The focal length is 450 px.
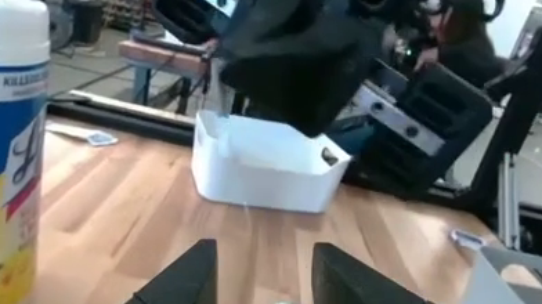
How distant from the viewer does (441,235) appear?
647 millimetres

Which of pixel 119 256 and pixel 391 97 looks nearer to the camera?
pixel 391 97

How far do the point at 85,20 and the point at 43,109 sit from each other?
462.9 cm

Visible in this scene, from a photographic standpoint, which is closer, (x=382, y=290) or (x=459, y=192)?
(x=382, y=290)

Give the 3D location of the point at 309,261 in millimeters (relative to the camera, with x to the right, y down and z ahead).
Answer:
(40, 119, 481)

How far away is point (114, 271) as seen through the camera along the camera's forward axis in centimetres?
37.8

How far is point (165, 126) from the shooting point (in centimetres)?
79.4

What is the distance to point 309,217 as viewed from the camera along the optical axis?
59.3 cm

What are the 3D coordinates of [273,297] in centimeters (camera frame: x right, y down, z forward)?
(0.2, 13.4, 40.2)

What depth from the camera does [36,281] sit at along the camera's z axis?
1.117 feet

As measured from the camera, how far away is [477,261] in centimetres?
40.2

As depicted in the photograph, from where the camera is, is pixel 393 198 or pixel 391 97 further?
pixel 393 198

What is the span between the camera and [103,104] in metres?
0.822

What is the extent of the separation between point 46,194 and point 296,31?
385mm

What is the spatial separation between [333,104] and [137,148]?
1.715ft

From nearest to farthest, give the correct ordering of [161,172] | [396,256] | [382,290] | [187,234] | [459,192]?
[382,290]
[187,234]
[396,256]
[161,172]
[459,192]

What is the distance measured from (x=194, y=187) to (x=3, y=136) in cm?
36.5

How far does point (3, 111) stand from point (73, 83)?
3.490 m

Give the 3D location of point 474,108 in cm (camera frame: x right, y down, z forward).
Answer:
(9.3, -1.9, 21.6)

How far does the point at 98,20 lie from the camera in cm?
443.1

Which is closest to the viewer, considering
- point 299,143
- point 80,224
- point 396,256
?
point 80,224

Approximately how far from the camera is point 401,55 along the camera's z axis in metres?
0.237

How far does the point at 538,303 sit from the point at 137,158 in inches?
20.39
